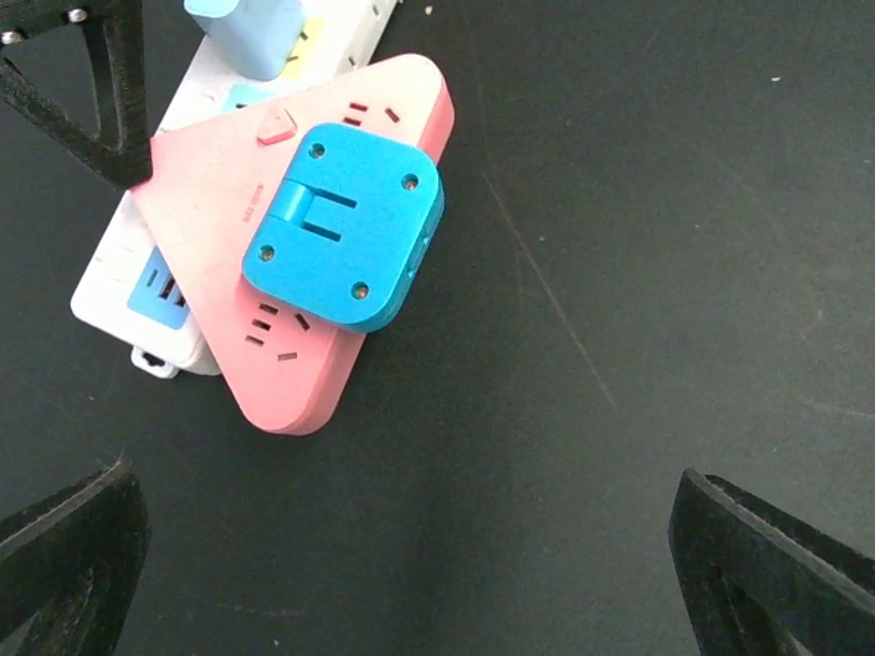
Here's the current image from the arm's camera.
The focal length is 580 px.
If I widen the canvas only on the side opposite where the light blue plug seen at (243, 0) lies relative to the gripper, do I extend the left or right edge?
right
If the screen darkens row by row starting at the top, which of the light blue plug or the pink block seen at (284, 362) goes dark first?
the light blue plug
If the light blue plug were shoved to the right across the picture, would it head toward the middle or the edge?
the middle
